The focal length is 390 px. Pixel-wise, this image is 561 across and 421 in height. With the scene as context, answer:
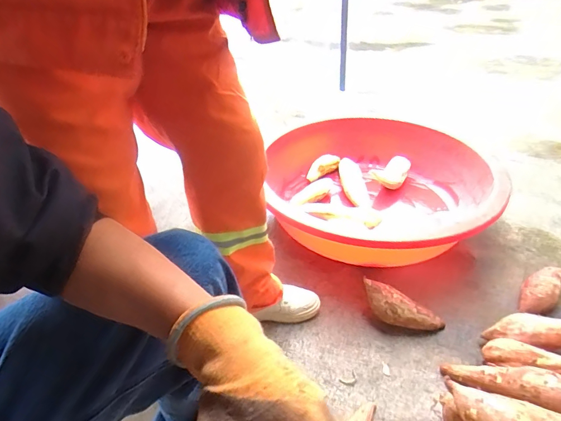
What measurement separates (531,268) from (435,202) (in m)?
0.329

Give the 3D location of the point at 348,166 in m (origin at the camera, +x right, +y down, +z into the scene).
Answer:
(0.230, -0.152, 1.369)

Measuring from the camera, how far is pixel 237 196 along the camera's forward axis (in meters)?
0.720

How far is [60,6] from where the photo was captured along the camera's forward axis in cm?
32.6

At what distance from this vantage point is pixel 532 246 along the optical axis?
115.2 cm

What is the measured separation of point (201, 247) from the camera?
413 millimetres

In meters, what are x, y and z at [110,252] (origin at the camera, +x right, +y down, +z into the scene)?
(-0.145, 0.035, 0.317)

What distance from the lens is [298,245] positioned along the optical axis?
3.645 ft

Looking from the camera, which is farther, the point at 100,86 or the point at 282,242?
the point at 282,242

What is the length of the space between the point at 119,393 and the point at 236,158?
39.1cm

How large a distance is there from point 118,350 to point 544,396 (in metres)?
0.695

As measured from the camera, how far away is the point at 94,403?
354 millimetres

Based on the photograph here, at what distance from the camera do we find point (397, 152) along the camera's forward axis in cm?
137.4

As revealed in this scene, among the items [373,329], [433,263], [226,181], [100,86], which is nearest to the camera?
[100,86]

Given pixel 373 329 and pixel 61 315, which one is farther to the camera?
pixel 373 329

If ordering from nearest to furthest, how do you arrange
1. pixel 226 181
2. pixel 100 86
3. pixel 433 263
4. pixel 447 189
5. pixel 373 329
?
pixel 100 86 < pixel 226 181 < pixel 373 329 < pixel 433 263 < pixel 447 189

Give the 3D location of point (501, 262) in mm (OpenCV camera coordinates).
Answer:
(579, 136, 1081)

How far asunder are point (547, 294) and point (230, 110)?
32.21 inches

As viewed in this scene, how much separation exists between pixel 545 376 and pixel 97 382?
0.717 m

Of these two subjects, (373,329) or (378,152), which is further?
(378,152)

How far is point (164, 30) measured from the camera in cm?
48.8

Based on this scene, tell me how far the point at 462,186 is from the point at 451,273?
33.5 centimetres

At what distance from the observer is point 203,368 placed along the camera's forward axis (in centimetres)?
27.6
